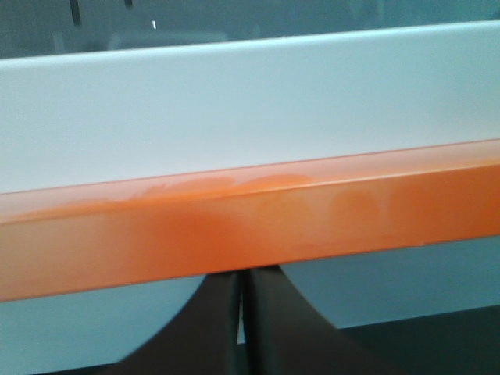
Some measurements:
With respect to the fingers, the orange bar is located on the left.
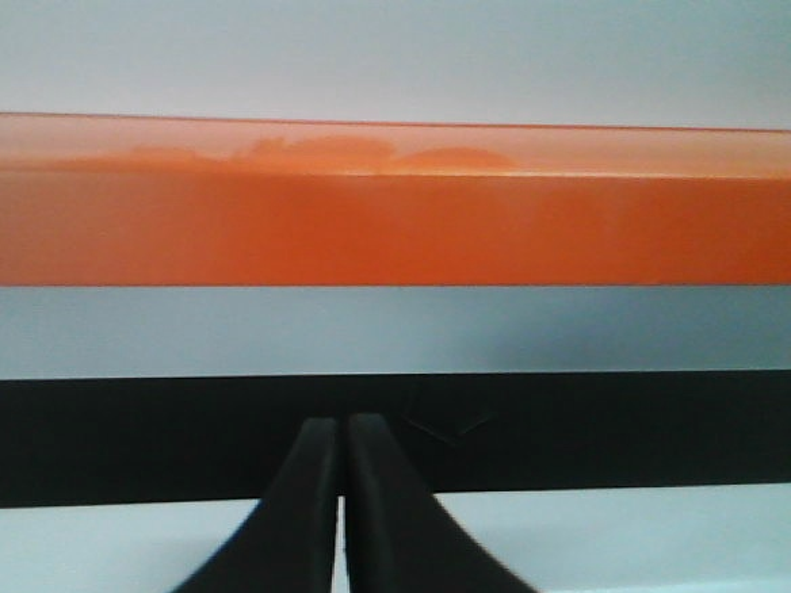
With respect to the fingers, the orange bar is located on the left.
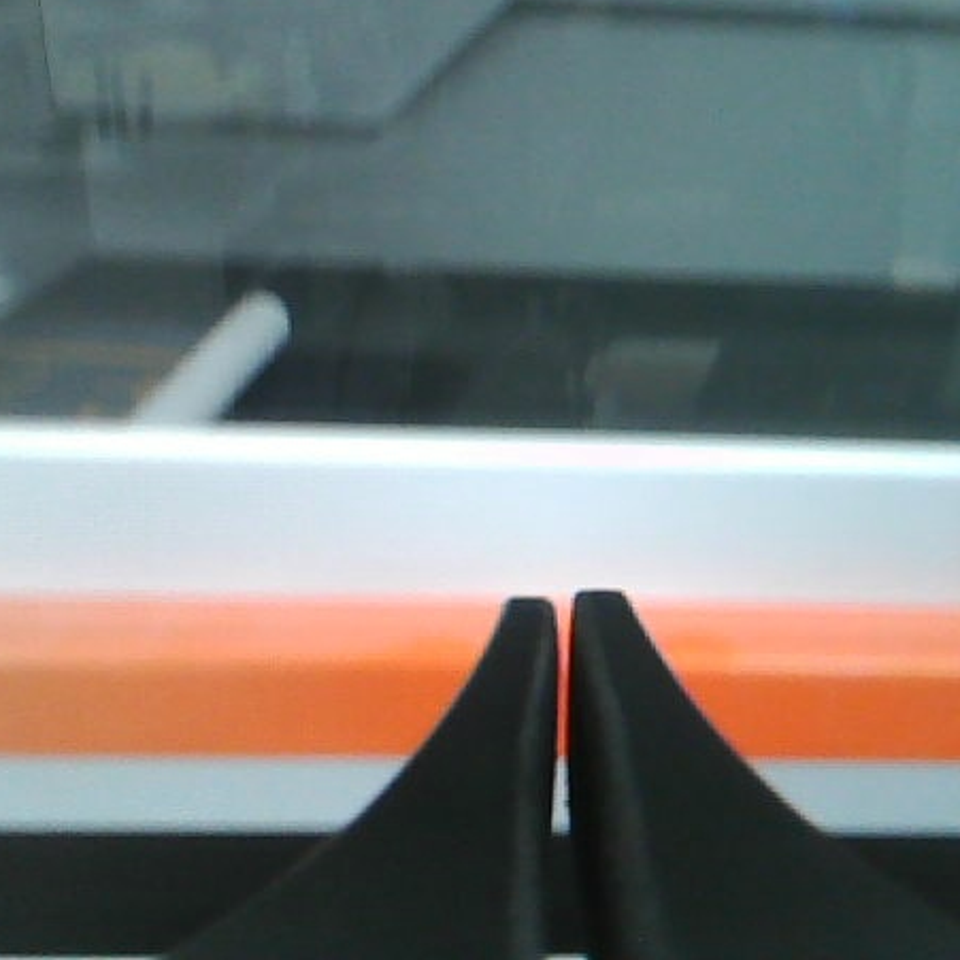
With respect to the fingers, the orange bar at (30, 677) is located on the left.
